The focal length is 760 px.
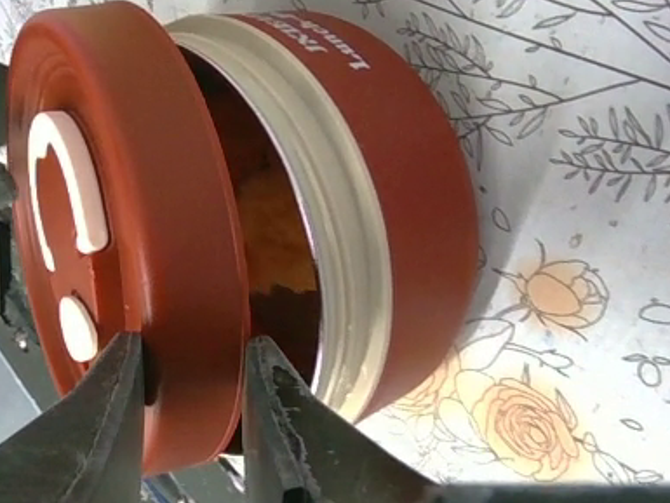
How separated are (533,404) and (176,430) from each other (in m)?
0.092

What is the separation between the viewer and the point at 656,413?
0.570 feet

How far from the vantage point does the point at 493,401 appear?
0.667 feet

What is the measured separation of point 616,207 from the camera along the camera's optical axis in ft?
0.550

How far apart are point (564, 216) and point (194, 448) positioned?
0.095m

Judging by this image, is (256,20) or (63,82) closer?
(63,82)

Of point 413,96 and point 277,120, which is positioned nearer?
point 277,120

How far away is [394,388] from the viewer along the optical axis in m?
0.188

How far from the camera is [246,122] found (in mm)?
159

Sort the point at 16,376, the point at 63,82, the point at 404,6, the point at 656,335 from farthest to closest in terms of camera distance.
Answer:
the point at 16,376 > the point at 404,6 > the point at 656,335 > the point at 63,82

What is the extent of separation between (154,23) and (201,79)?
0.055ft

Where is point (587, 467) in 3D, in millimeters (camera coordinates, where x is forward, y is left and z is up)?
(189, -58, -51)

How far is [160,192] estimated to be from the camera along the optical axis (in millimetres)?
134

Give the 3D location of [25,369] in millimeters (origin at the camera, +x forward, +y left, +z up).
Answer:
(455, 197, -76)

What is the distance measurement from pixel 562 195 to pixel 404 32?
0.056 metres

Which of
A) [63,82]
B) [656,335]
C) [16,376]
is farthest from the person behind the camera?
[16,376]

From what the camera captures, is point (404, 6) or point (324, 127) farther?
point (404, 6)

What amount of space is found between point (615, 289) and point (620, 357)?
0.61 inches

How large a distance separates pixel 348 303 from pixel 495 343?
0.052 m

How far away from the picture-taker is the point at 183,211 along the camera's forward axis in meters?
0.135

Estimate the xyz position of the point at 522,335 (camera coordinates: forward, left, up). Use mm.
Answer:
(192, -44, -20)

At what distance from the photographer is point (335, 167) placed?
6.28 inches

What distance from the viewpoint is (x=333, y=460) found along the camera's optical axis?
0.274ft
